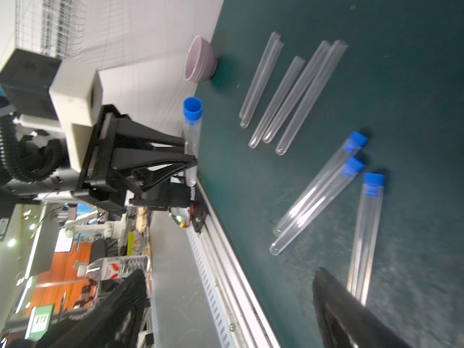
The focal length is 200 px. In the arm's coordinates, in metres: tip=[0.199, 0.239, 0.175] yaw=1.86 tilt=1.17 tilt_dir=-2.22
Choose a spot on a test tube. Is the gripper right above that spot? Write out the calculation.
Test tube: at (351, 168)
Going straight down, the gripper lands at: (373, 268)
Offset right in the picture: about 0.005 m, ignoring height (the point only appears left of the landing spot because of the viewpoint)
Offset up in the picture: about 0.090 m
Picture right, in the arm's axes = (cos(yaw), sin(yaw)) = (cos(1.86), sin(1.86)) = (-0.285, 0.958)
Picture up, in the arm's axes = (-sin(yaw), cos(yaw)) = (-0.958, -0.285)
Move = offset right * picture right + offset up * picture up = 0.005 * (-0.285, 0.958) + 0.090 * (-0.958, -0.285) = (-0.088, -0.021) m
New position = tip + move = (0.199, 0.239) + (-0.088, -0.021) = (0.111, 0.218) m
Length of the move = sqrt((-0.088)^2 + (-0.021)^2) = 0.090 m
Lined up (within 0.02 m)? 0.090 >= 0.02, so no
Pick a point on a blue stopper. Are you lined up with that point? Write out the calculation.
Blue stopper: at (193, 103)
Going straight down, the gripper lands at: (373, 268)
Offset right in the picture: about -0.045 m
Offset up in the picture: about 0.126 m
Picture right, in the arm's axes = (cos(yaw), sin(yaw)) = (cos(1.86), sin(1.86)) = (-0.285, 0.958)
Picture up, in the arm's axes = (-sin(yaw), cos(yaw)) = (-0.958, -0.285)
Move = offset right * picture right + offset up * picture up = -0.045 * (-0.285, 0.958) + 0.126 * (-0.958, -0.285) = (-0.108, -0.079) m
New position = tip + move = (0.199, 0.239) + (-0.108, -0.079) = (0.091, 0.160) m
Length of the move = sqrt((-0.108)^2 + (-0.079)^2) = 0.134 m
Lined up (within 0.02 m)? 0.134 >= 0.02, so no
